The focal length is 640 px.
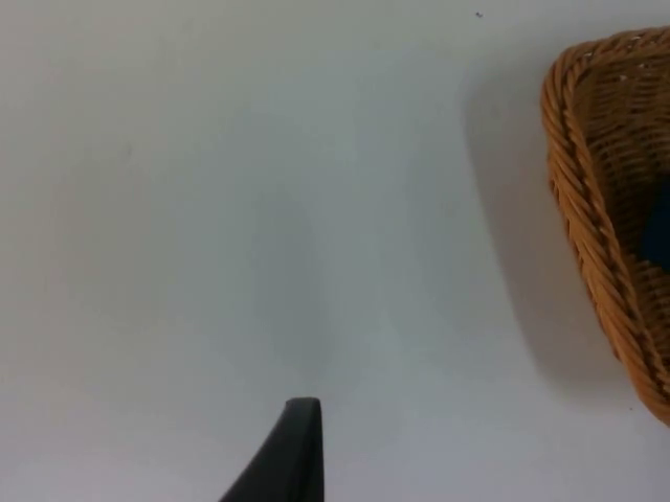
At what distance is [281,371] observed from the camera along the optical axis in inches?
13.00

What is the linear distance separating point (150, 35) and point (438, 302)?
216 millimetres

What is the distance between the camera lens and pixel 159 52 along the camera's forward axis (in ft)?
1.169

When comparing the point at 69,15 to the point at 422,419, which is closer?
the point at 422,419

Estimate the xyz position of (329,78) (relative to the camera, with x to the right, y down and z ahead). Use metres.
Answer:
(-0.006, -0.103, 0.362)

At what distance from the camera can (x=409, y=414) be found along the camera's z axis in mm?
332

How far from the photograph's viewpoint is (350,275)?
34.3 centimetres

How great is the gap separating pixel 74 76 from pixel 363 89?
157 mm

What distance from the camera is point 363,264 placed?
34.4 cm

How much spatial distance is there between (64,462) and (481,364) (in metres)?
0.214

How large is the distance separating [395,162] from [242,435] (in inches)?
6.56

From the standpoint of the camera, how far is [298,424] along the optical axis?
0.105 m

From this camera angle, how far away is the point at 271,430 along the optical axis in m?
0.100

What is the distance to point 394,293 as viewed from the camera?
0.343 meters

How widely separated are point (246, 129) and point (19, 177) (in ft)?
0.394

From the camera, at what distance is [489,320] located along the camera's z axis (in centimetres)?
34.5

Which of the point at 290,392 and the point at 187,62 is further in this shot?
the point at 187,62

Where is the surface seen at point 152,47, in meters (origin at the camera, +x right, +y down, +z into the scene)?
(-0.103, -0.118, 0.357)

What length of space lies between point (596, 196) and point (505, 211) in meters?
0.067

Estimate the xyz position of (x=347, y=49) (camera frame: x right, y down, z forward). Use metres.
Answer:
(0.005, -0.121, 0.366)
